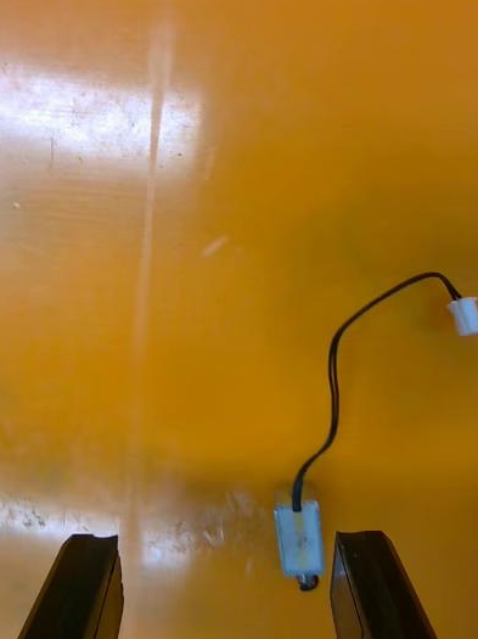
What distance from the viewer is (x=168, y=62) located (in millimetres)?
109

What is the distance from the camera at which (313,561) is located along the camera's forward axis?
0.395ft

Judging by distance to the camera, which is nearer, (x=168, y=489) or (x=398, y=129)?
(x=398, y=129)

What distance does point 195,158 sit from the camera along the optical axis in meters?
0.113

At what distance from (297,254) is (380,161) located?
0.093ft

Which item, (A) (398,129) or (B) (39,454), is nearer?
(A) (398,129)

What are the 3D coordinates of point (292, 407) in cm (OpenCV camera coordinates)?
(1.4, 2.3, 12.4)

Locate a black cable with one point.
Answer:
[333,373]

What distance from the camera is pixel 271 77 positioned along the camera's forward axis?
109mm

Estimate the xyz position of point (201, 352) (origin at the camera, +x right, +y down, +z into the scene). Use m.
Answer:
(-0.010, 0.008, 0.123)

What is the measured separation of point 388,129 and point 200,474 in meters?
0.098

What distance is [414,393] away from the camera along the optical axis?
0.122 metres

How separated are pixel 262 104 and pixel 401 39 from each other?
0.033 m

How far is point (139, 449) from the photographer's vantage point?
12.9cm

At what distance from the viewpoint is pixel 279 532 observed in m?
0.120

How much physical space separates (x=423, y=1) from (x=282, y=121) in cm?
3.8

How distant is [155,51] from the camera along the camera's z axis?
109 millimetres
